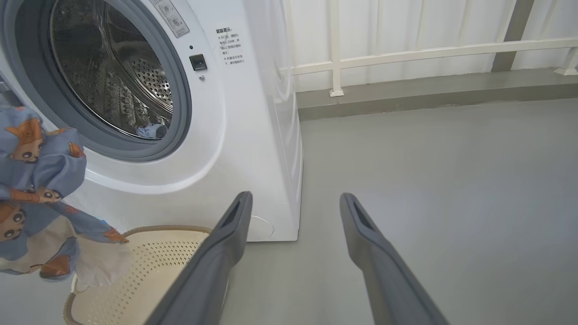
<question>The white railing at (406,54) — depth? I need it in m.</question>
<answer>Looks like 1.018 m.</answer>
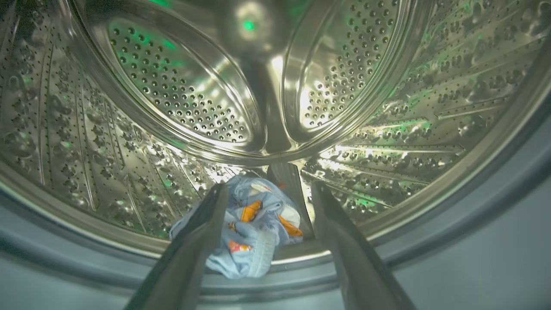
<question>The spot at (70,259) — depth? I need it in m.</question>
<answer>Looks like 0.129 m.</answer>
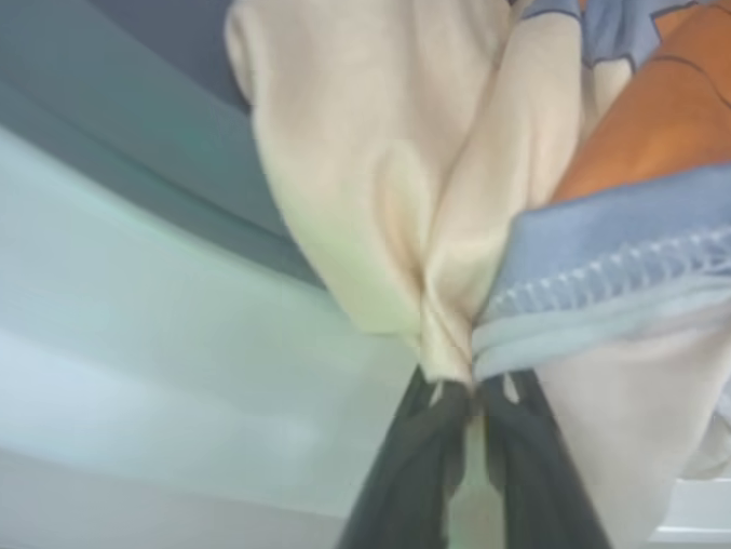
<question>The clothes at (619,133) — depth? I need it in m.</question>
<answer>Looks like 0.077 m.</answer>
